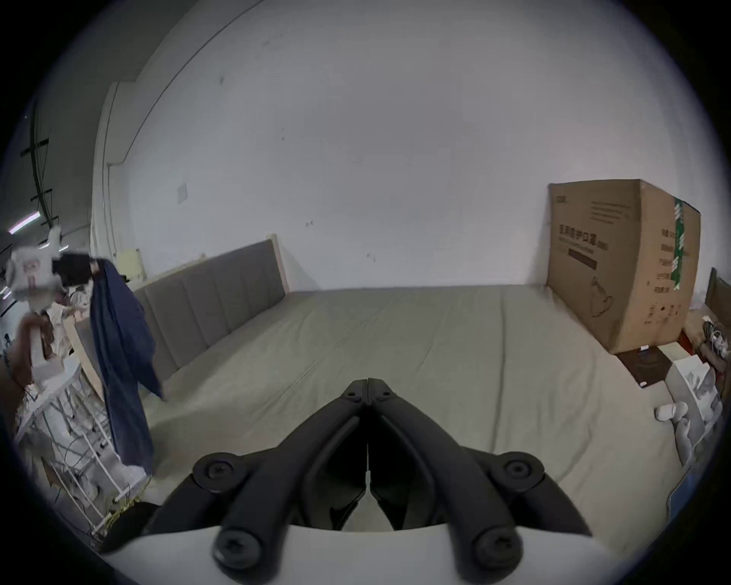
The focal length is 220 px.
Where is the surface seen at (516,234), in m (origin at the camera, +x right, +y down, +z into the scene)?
(0.724, -0.279, 0.847)

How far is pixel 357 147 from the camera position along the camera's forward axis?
0.92 metres

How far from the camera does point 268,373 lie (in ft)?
1.94

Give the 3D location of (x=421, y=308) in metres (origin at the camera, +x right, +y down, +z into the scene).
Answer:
(0.225, 0.063, 0.849)

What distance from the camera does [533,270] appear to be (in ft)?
2.86

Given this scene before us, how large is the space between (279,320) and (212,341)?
33.7 cm

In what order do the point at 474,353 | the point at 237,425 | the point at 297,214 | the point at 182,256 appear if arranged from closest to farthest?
the point at 237,425 < the point at 474,353 < the point at 297,214 < the point at 182,256

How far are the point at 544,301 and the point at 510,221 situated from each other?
1.317ft

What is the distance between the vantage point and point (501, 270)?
0.93 metres

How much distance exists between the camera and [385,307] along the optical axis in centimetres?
91.7

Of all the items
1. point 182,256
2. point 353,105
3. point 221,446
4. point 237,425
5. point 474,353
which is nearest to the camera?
point 221,446

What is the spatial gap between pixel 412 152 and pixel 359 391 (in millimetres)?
1057

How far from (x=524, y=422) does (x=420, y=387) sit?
0.25 m

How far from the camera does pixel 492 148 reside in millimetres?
730

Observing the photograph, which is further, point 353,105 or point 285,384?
point 353,105

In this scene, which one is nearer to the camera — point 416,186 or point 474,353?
point 474,353

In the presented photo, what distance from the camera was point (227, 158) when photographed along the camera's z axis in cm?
114.1

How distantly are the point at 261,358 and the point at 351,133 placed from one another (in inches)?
42.86

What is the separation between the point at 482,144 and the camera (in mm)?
737

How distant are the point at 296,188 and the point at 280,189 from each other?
123 millimetres

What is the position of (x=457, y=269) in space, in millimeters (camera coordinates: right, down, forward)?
(456, -118, 1005)

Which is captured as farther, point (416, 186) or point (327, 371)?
point (416, 186)

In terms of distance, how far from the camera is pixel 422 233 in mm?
998
